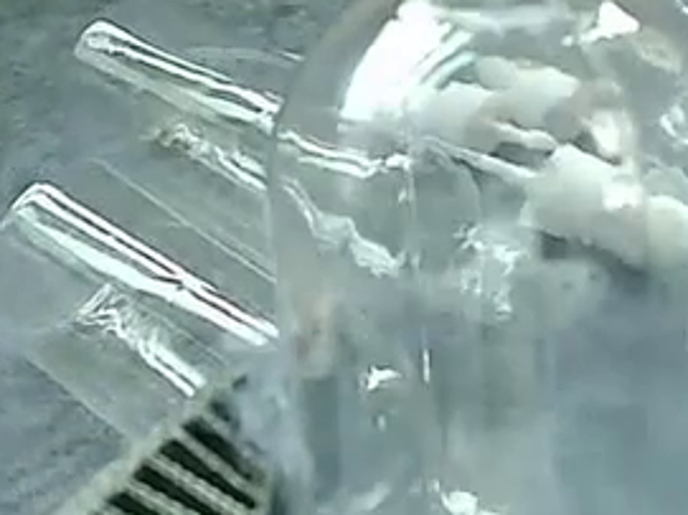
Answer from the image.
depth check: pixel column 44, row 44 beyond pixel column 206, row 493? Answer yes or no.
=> Yes
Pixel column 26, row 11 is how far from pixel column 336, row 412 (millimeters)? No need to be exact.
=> approx 242 millimetres
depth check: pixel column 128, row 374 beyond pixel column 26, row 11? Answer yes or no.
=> No
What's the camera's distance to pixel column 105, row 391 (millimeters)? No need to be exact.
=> That's 242 millimetres.
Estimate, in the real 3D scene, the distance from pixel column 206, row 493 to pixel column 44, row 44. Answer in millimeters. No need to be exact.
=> Around 234 millimetres, point to point.
